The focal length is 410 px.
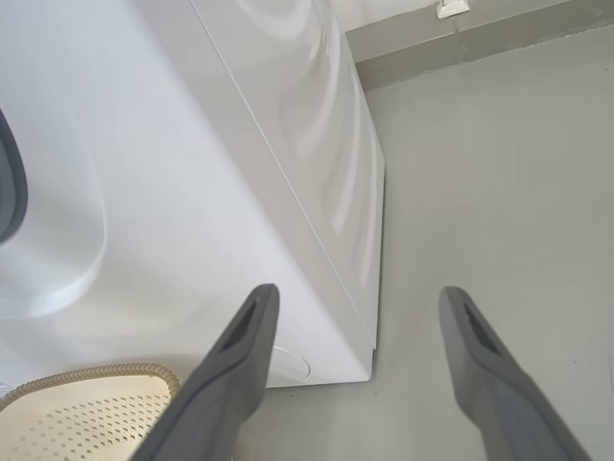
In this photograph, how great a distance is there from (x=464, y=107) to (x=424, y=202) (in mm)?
240

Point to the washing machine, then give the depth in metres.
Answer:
[191, 140], 0.223 metres

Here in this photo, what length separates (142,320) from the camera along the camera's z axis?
14.53 inches

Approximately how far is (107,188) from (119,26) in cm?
10.7

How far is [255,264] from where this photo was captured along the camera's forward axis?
0.289m

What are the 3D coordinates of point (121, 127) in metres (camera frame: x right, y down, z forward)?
(-0.099, -0.055, 0.225)

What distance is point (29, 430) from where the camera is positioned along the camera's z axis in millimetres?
461

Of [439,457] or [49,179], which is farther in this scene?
[439,457]

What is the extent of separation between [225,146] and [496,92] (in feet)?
2.039

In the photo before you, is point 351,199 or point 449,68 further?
point 449,68

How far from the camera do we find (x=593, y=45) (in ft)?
2.156

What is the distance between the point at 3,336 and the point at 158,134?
0.355 m

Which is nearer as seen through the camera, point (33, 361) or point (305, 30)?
point (305, 30)

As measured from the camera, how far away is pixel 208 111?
21.9 cm

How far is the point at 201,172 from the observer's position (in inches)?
9.32

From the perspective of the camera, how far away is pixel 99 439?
0.496 meters

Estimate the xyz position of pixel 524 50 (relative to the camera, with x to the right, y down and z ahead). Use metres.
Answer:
(0.425, -0.352, 0.743)

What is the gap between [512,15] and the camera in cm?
72.5
